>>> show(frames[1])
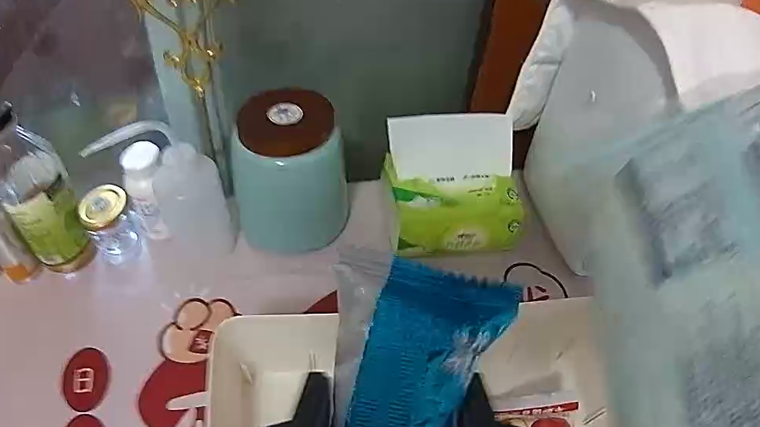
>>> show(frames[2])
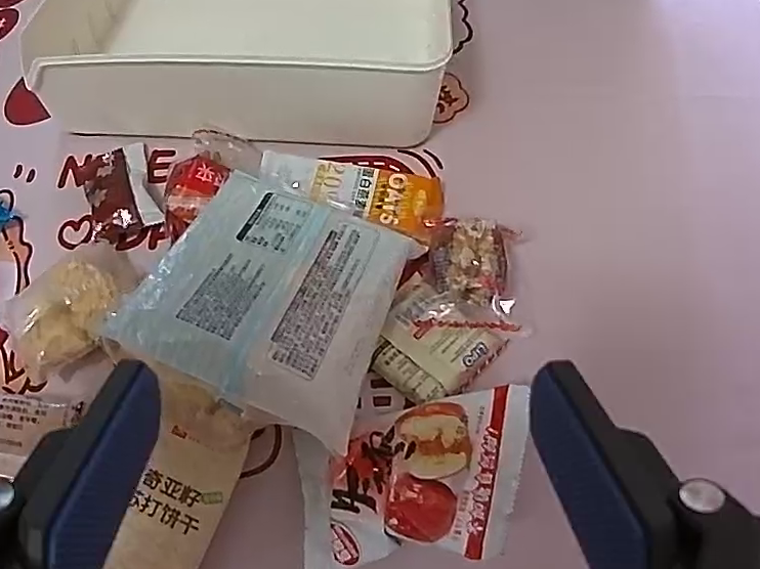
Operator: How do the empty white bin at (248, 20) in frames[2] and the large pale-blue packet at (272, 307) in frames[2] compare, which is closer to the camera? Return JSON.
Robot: {"value": "large pale-blue packet"}
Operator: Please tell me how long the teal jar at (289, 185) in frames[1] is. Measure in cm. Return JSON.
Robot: {"value_cm": 15.9}
